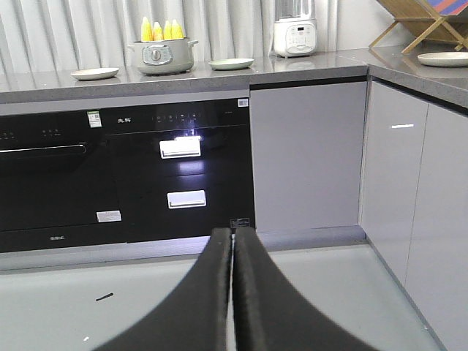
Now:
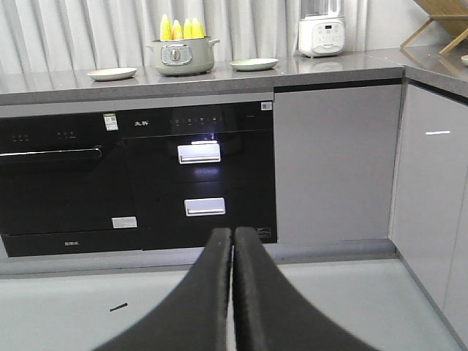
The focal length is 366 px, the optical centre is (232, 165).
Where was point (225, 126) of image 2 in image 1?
[205, 122]
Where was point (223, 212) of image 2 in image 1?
[204, 204]
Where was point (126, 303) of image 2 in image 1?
[112, 293]
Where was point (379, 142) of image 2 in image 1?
[348, 135]
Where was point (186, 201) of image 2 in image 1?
[168, 194]
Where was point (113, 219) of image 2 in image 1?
[98, 213]
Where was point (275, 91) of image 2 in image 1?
[251, 89]
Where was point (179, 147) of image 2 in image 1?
[161, 142]
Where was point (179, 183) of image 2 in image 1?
[161, 177]
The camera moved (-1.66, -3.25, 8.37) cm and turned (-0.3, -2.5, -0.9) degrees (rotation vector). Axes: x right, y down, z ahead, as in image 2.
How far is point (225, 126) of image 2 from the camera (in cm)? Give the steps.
Match in image 1: (205, 122)
Lens distortion: small
With the camera's turn undone = (205, 122) rotated by (0.3, 2.5, 0.9) degrees = (222, 120)
Disparity in y = 120 - 126 = -6 px, too small to triangulate
Depth by eye ~ 138.6 cm
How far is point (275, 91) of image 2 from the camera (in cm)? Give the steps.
Match in image 1: (251, 89)
Lens distortion: small
With the camera's turn undone = (251, 89) rotated by (0.3, 2.5, 0.9) degrees = (268, 87)
Disparity in x = 268 - 275 = -7 px, too small to triangulate
Depth by eye ~ 133.2 cm
